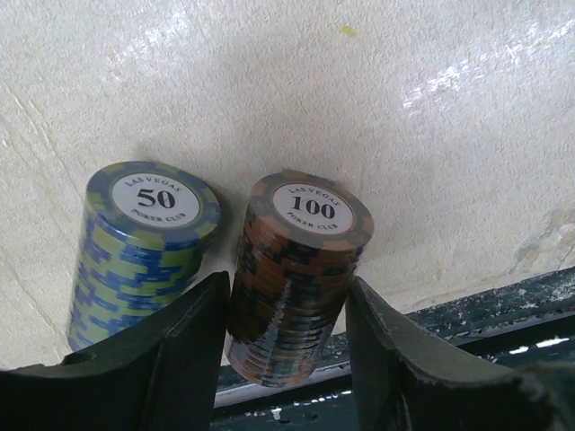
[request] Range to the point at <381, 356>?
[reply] 7.7 cm
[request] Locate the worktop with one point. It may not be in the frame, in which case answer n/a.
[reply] <459, 108>
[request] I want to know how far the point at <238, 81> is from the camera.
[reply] 12.0 cm
